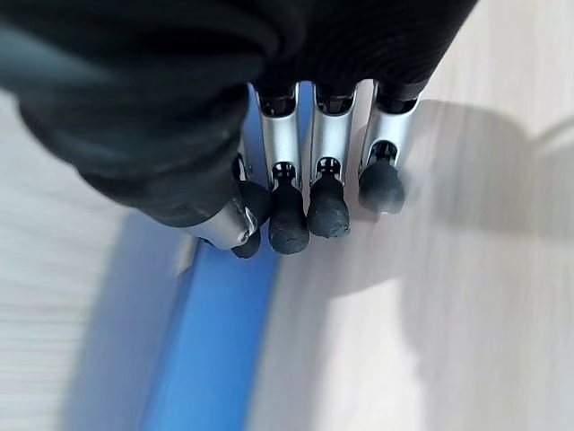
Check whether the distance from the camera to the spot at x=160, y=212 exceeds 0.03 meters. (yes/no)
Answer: Yes
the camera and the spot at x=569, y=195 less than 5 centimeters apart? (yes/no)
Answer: No
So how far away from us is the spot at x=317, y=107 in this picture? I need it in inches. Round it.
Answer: 5 inches
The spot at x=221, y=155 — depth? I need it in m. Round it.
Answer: 0.06 meters
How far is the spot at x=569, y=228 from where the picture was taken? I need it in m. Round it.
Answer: 0.11 meters
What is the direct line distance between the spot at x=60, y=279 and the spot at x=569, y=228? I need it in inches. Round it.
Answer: 13 inches
